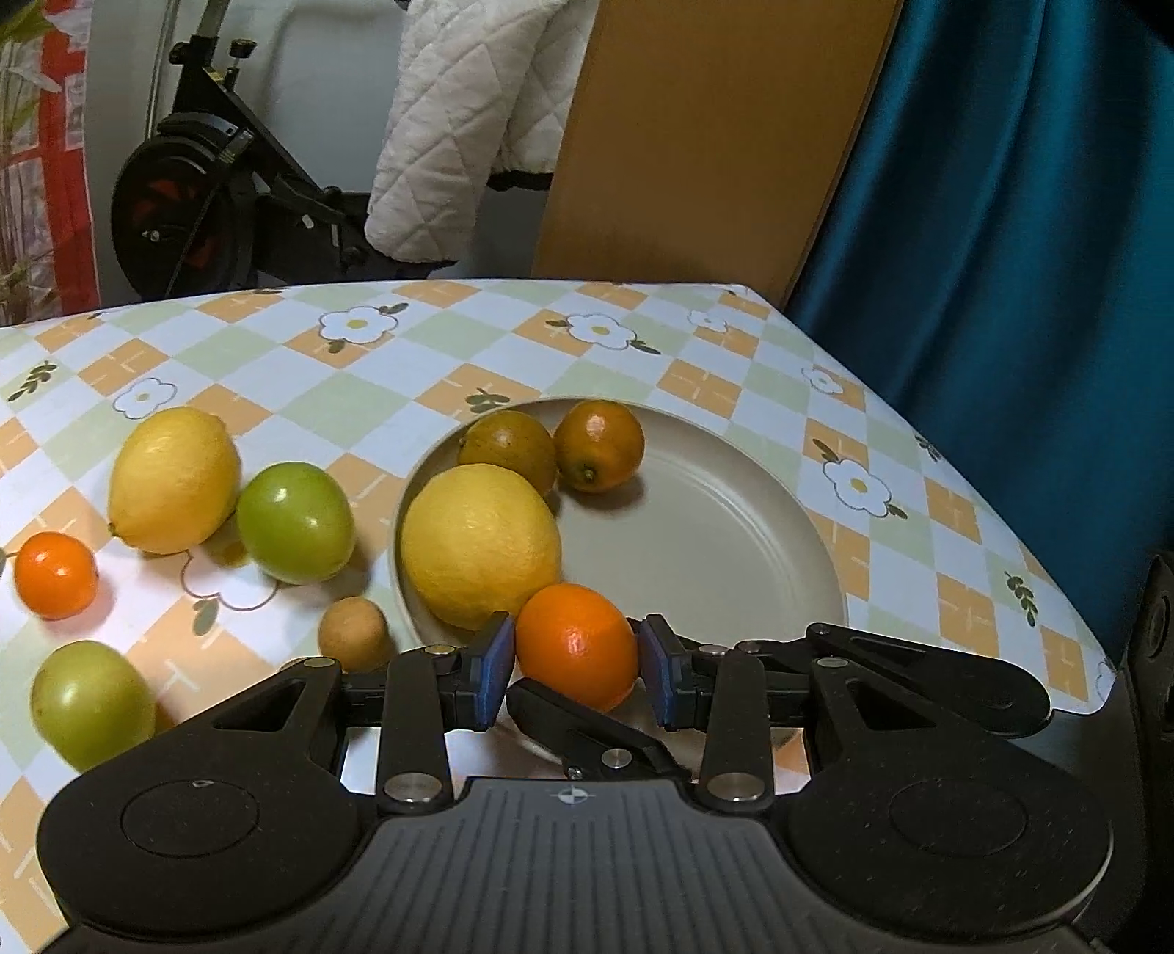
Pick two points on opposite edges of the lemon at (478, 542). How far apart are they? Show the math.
Real span ≈ 5.2 cm
Edge pixels: (413, 585), (543, 501)
Span in the image = sqrt((543 - 413)^2 + (585 - 501)^2) = 155 px
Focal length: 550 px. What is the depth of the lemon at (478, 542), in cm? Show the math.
Depth = focal length * real span / span in the image = 550 * 5.2 / 155 = 18.5 cm
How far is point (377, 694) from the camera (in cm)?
9.4
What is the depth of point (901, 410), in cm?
55.5
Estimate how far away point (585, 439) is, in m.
0.241
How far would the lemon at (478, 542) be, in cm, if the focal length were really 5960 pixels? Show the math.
Depth = focal length * real span / span in the image = 5960 * 5.2 / 155 = 199.9 cm
